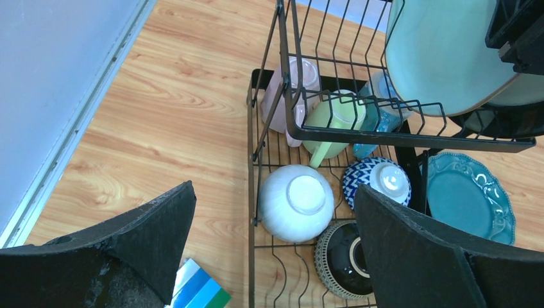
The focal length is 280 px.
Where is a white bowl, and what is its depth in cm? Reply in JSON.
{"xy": [295, 196], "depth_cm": 37.0}
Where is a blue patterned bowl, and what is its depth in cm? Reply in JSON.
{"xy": [374, 171], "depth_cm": 43.3}
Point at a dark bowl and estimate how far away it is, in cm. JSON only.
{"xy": [339, 256], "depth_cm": 37.3}
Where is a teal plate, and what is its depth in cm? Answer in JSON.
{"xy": [467, 197], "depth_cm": 51.8}
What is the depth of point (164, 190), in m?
0.425
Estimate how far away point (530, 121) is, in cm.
25.1
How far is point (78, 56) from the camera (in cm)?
45.2
